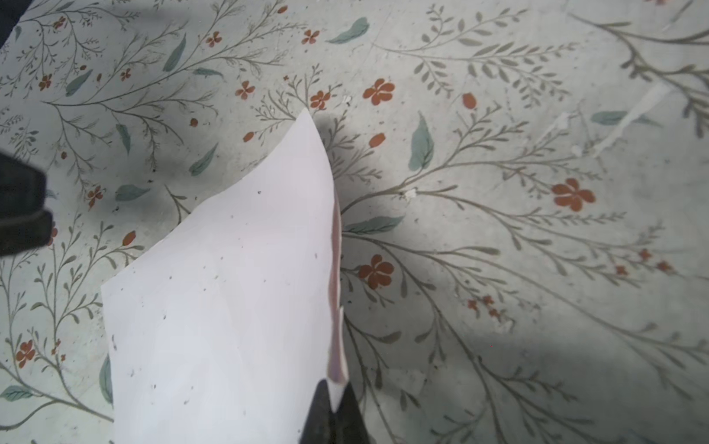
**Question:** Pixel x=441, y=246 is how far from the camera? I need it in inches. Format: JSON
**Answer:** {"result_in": 5.3}

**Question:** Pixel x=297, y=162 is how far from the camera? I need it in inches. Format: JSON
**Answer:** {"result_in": 6.3}

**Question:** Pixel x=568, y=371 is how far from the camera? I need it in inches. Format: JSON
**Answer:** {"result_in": 4.4}

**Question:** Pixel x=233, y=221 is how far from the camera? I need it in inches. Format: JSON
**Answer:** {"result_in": 6.3}

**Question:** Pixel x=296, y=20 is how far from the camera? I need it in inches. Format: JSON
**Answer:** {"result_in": 8.0}

